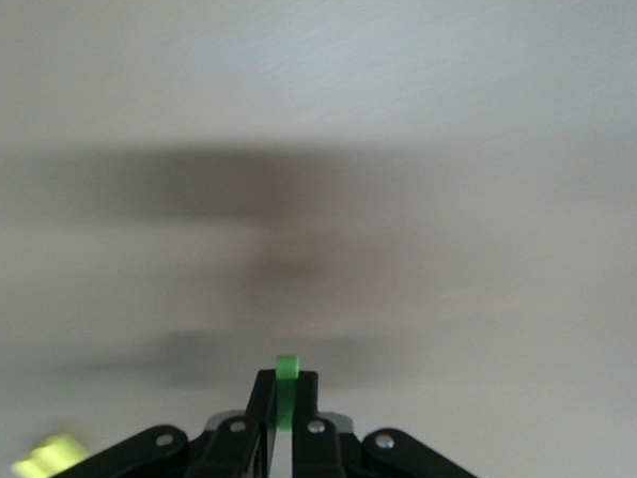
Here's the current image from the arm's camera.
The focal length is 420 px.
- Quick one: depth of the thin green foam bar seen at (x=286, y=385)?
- 14.8 cm
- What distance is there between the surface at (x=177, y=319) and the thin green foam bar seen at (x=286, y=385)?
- 6.9 cm
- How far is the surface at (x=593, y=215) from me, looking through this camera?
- 17.9 cm
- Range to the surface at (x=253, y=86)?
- 16.2 cm
